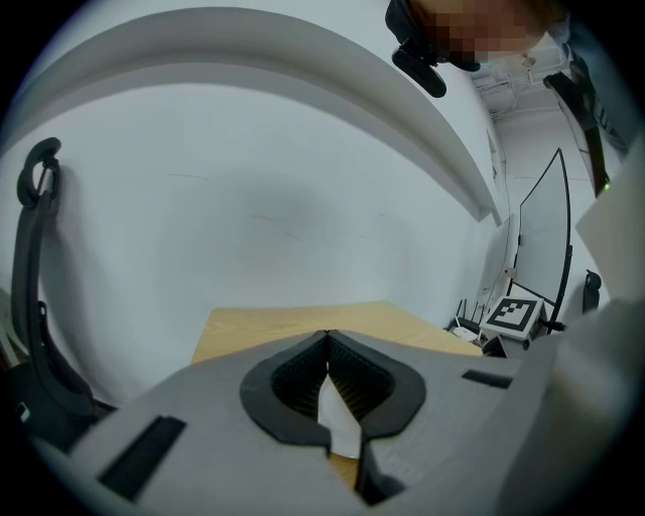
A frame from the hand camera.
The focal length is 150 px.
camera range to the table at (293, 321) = 14 in
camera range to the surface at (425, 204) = 25 in
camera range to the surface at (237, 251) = 14 in
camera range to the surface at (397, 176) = 21 in
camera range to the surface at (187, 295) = 12 in
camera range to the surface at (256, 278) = 15 in
